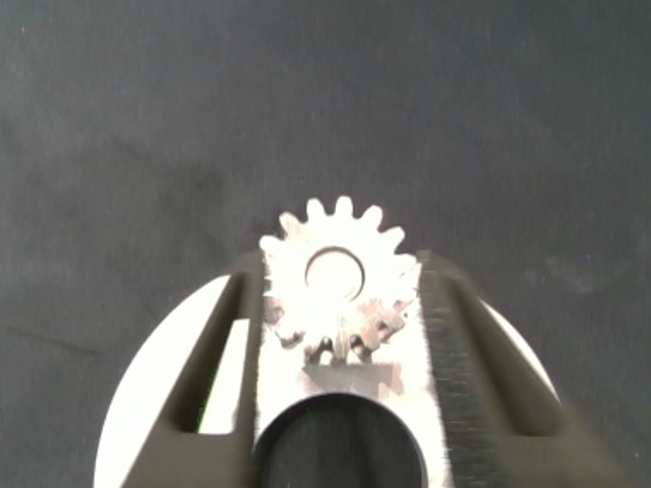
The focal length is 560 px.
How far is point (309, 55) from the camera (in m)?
0.20
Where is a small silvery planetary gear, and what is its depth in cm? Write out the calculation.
Position in the image: (341, 283)
Edge pixels: (336, 202), (347, 360)
Span in the image = √((347 - 336)² + (360 - 202)²) = 158 px
Real span ≈ 3.6 cm
Distance from the camera = focal length · real span / span in the image = 560 · 3.6 / 158 = 12.8 cm
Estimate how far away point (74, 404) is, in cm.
17.1
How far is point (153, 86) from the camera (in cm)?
19.6
